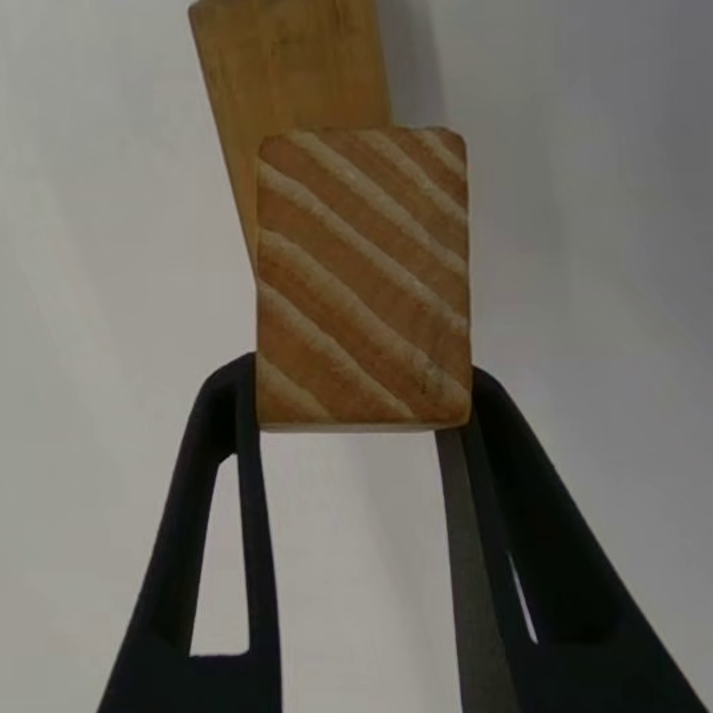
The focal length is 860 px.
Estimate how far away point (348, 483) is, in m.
0.236
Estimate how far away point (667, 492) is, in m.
0.222
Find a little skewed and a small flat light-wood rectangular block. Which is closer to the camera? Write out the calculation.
Little skewed: pixel (293, 65), depth ~ 13.5 cm
Small flat light-wood rectangular block: pixel (363, 276), depth ~ 9.8 cm
Depths: 9.8 < 13.5
Answer: small flat light-wood rectangular block
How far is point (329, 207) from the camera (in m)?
0.098
